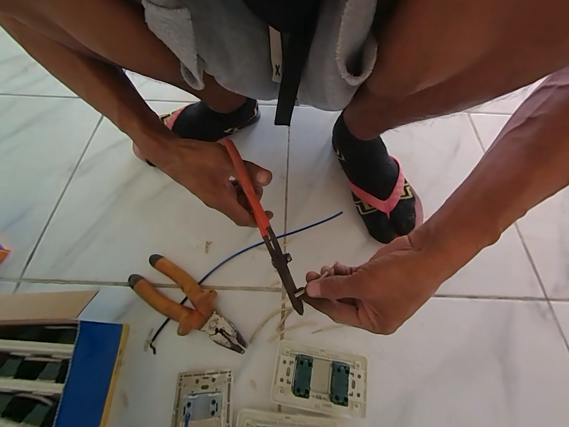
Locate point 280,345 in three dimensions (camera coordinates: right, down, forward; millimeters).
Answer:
(-5, 177, 328)

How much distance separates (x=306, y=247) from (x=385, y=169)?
19.3cm

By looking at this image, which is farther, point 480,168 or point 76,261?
point 76,261

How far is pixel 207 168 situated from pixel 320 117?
34.5 centimetres

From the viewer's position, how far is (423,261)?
0.216m

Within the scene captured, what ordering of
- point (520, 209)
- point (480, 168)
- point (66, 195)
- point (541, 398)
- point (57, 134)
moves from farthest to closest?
point (57, 134) > point (66, 195) > point (541, 398) > point (480, 168) > point (520, 209)

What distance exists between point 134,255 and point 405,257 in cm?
38.8

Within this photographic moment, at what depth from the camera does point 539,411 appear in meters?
0.311

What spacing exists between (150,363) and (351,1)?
42.1cm

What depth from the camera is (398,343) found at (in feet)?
1.122

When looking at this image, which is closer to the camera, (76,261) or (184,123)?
(76,261)

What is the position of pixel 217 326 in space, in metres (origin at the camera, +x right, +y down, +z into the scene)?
(-0.090, 0.151, 0.328)

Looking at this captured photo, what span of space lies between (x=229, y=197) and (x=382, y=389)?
314mm

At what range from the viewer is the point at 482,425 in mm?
306

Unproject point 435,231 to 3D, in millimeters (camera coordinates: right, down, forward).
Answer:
(140, 16, 228)

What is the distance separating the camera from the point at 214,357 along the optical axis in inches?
12.67

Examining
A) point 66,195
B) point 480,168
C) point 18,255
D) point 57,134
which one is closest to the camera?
point 480,168

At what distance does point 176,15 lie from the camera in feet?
0.546

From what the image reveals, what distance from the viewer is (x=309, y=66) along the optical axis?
297 millimetres

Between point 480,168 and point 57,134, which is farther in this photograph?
point 57,134

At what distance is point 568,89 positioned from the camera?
0.200 metres

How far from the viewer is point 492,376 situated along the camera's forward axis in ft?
1.081

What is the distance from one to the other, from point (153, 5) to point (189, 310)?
32.7 centimetres
